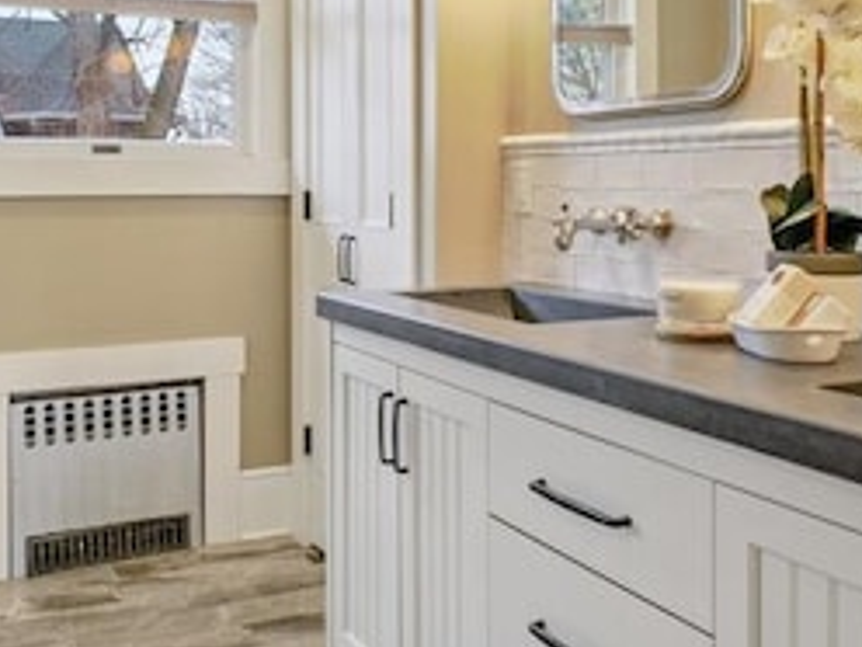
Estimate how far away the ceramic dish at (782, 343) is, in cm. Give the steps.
Opposite edges: (732, 339), (844, 346)
True size ≈ 15.6 cm
Apparent size = √((844 − 732)² + (346 − 339)²) = 112 px
Focal length ≈ 1080 px
Distance = focal length × true size ÷ apparent size = 1080 × 15.6 ÷ 112 = 150.4 cm
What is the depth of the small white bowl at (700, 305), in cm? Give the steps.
Opposite edges: (656, 303), (740, 303)
True size ≈ 13.4 cm
Apparent size = 740 − 656 = 84 px
Distance = focal length × true size ÷ apparent size = 1080 × 13.4 ÷ 84 = 172.3 cm
